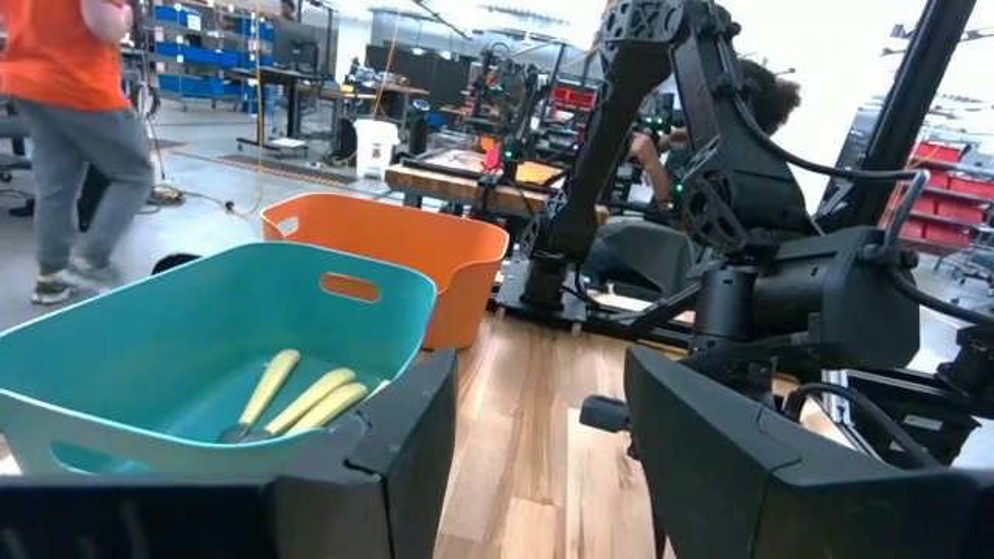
### If I push the wooden-handled utensil @ <284, 362> from its right side, will it move away from the centre or toward the centre of the photo?
Away from the centre.

### Holding the wooden-handled utensil @ <284, 362> still, which way must the gripper be shifted, right or left as the camera sees it, to end up at the wooden-handled utensil @ <284, 362>?
Left.

